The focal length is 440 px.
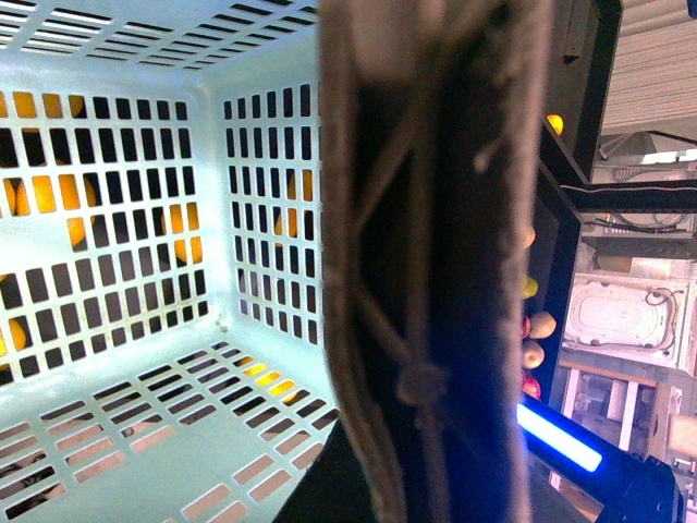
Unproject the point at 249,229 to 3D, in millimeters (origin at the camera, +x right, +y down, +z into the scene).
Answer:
(-72, -28, 318)

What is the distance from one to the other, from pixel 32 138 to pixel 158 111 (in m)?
0.07

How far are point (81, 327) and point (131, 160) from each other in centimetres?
11.2

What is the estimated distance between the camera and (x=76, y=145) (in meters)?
0.25

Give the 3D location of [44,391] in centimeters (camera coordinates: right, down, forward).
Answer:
(-18.9, 7.7, 26.8)

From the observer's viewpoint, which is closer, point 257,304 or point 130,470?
point 130,470

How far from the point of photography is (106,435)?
0.25 m

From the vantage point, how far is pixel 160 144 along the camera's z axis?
0.29 meters

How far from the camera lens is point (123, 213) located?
28.2 cm

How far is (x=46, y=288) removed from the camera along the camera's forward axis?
260 millimetres

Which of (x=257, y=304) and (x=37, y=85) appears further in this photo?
(x=257, y=304)

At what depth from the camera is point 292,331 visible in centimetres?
32.1

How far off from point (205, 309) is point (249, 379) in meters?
0.07

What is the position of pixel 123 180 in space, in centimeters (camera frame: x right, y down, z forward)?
(-14.4, -5.6, 27.7)

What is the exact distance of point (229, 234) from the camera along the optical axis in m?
0.33

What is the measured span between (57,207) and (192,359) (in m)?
0.14

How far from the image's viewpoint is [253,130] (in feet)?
0.94

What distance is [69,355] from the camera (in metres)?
0.28

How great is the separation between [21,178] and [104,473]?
0.17 metres
